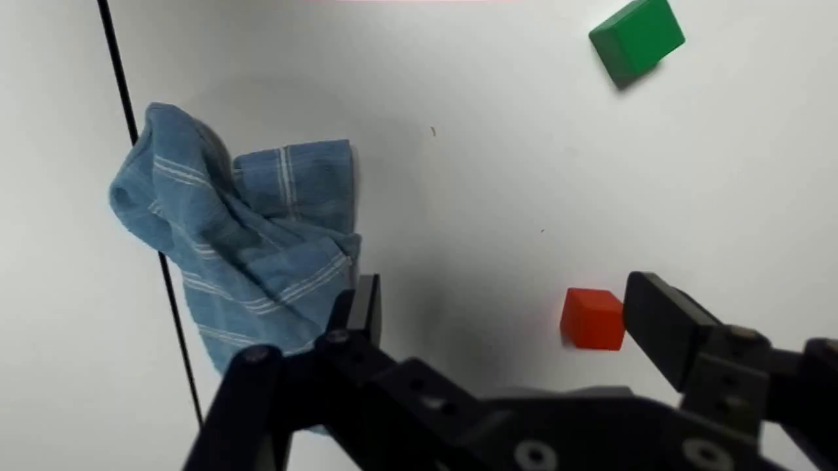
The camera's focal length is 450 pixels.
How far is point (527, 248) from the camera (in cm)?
49.2
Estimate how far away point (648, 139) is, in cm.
46.3
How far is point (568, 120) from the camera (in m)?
0.45
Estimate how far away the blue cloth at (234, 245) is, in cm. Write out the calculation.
Actual span ≈ 22.4 cm
Edge pixels: (122, 223), (350, 269)
Span in the image = sqrt((350 - 122)^2 + (269 - 223)^2) = 233 px
Depth = focal length * actual span / span in the image = 450 * 22.4 / 233 = 43.3 cm
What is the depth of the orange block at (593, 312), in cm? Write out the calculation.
Actual span ≈ 6.3 cm
Edge pixels: (590, 348), (595, 290)
Span in the image = sqrt((595 - 590)^2 + (348 - 290)^2) = 58 px
Depth = focal length * actual span / span in the image = 450 * 6.3 / 58 = 48.9 cm
